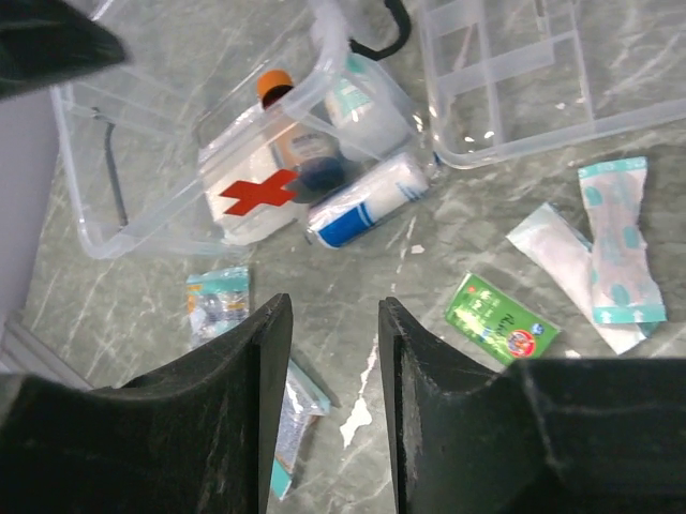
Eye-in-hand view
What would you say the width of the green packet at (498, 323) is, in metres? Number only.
0.032

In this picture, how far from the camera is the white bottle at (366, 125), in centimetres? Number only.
24.7

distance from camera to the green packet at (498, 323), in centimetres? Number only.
23.6

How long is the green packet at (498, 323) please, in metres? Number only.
0.055

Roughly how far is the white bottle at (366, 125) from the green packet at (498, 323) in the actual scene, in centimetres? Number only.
13.7

